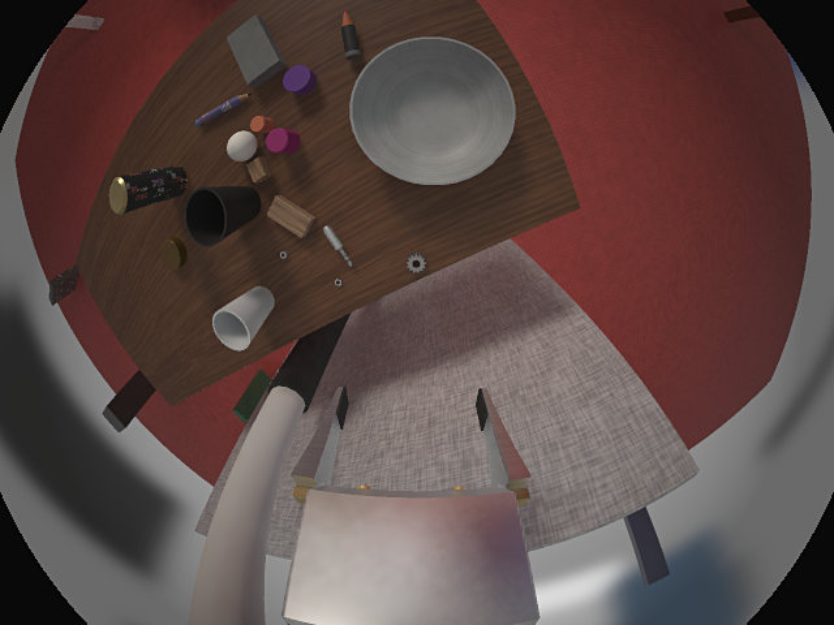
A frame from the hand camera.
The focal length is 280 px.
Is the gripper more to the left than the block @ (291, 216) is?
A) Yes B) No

B

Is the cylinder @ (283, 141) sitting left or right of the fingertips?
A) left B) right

A

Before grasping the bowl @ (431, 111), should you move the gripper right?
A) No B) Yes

B

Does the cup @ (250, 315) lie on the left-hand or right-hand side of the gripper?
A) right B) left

B

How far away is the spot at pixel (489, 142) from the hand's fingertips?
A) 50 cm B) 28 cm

B

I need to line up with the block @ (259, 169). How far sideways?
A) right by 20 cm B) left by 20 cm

B

